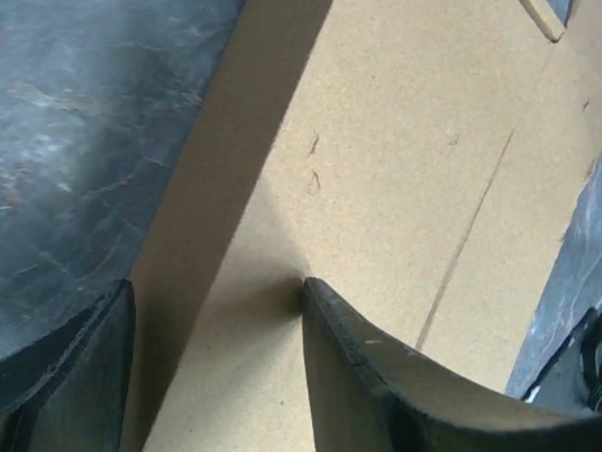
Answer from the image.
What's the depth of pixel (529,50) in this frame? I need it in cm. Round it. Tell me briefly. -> About 20 cm.
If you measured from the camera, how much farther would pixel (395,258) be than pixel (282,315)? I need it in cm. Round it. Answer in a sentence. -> That's about 3 cm.
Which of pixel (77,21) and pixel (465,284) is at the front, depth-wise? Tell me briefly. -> Looks like pixel (77,21).
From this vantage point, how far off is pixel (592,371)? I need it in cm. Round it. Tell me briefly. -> 42 cm, roughly.
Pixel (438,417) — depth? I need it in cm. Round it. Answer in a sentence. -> The camera is 6 cm from pixel (438,417).
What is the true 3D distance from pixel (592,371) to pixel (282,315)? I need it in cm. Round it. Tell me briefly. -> ~35 cm
